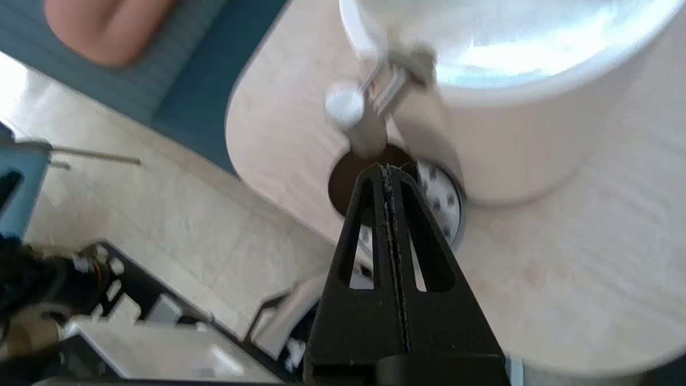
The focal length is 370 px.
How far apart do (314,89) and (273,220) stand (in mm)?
961

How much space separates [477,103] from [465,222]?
0.199 metres

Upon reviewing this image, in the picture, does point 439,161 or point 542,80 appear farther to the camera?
point 439,161

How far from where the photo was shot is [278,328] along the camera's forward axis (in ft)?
3.347

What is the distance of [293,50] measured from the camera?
57.1cm

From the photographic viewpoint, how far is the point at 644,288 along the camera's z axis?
319 mm

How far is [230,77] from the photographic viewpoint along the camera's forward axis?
3.515 ft

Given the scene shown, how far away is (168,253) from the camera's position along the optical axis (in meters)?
1.622

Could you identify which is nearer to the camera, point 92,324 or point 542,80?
point 542,80

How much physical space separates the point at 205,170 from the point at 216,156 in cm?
70.6

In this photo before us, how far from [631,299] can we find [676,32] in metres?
0.284

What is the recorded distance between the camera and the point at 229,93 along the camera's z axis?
1.060m

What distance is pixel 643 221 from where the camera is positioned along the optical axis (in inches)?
13.18

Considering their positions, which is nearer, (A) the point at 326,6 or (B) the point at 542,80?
(B) the point at 542,80

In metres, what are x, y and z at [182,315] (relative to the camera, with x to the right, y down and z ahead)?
(-0.251, 0.191, 0.578)

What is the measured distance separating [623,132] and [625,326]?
190mm

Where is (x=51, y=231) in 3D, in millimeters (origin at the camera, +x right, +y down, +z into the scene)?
(-1594, 210, 2031)

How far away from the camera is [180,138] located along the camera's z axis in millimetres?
1097

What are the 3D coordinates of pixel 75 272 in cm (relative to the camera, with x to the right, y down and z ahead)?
(-44.2, 13.1, 61.3)

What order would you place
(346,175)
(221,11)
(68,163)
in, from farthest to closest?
(68,163)
(221,11)
(346,175)

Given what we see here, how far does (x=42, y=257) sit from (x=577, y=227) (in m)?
0.730

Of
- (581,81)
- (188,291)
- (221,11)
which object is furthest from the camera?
(188,291)

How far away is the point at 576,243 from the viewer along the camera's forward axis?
1.160 feet
